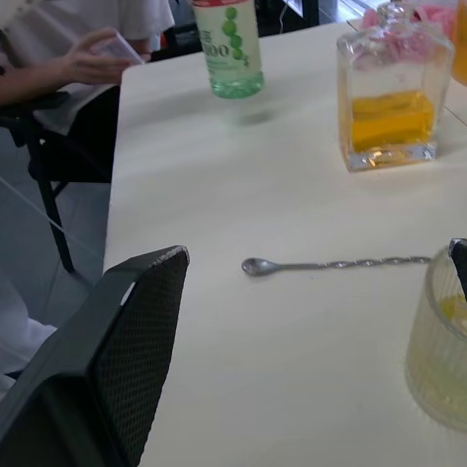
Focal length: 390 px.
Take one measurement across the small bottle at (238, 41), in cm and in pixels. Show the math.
True size ≈ 6.5 cm
Edge pixels: (203, 46), (259, 39)
Apparent size = √((259 - 203)² + (46 - 39)²) = 56 px
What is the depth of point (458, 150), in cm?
40.5
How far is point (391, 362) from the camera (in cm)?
25.5
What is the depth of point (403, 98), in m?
0.350
